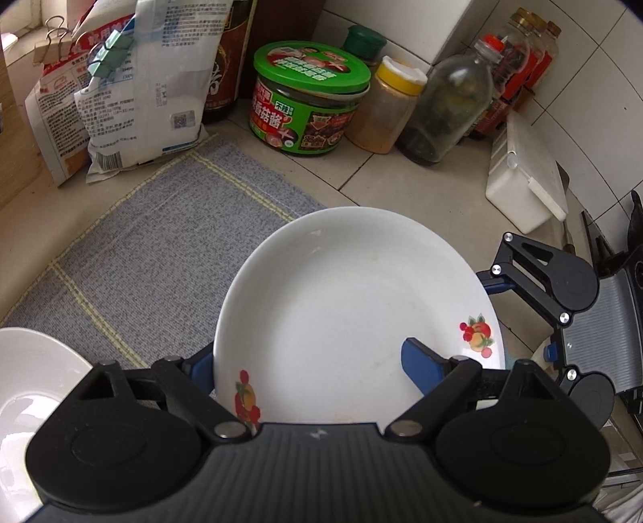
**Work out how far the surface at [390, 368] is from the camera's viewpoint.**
Approximately 163 mm.

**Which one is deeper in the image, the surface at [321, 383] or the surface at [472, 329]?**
The surface at [472, 329].

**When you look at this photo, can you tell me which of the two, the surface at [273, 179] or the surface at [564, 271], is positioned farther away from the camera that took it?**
The surface at [273, 179].

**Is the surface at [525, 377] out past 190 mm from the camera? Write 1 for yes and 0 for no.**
0

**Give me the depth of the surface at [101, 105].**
Approximately 140 mm.

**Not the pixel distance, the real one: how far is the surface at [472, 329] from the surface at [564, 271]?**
Approximately 82 mm.

